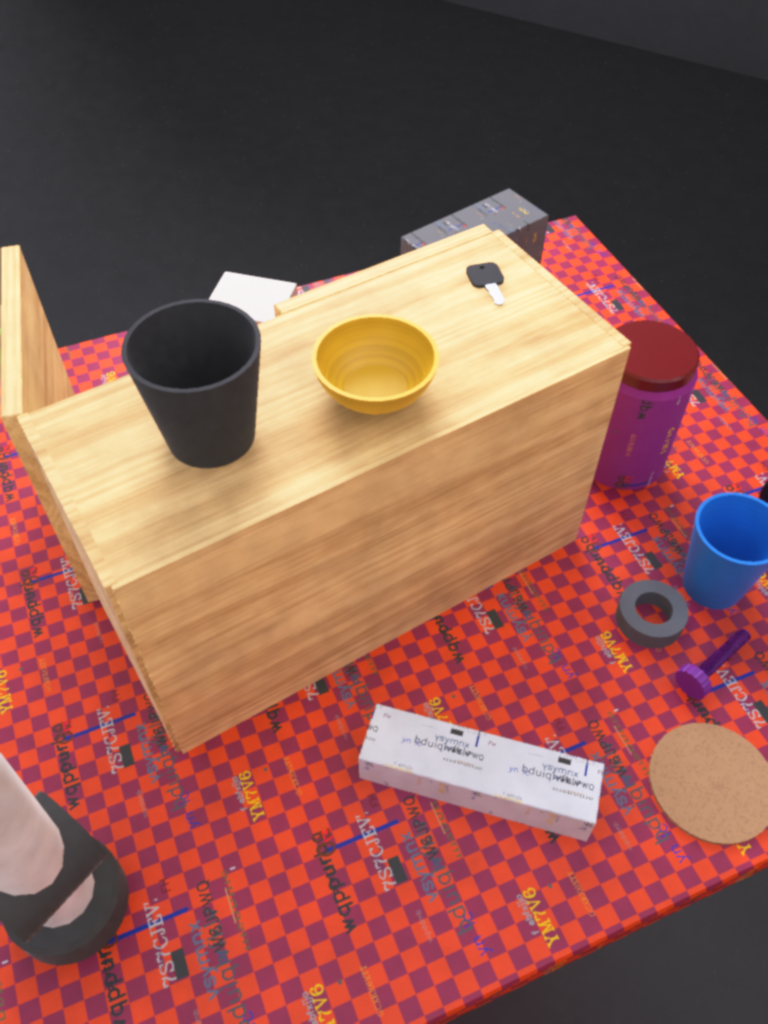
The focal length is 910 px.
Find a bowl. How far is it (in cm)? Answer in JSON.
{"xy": [375, 362], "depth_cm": 63.7}
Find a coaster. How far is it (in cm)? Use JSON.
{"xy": [710, 783], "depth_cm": 69.2}
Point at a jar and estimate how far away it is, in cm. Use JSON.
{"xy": [648, 404], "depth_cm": 77.8}
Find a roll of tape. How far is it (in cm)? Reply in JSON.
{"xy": [658, 599], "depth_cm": 78.6}
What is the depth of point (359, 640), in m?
0.74
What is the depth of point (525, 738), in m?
0.72
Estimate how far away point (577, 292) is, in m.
1.06
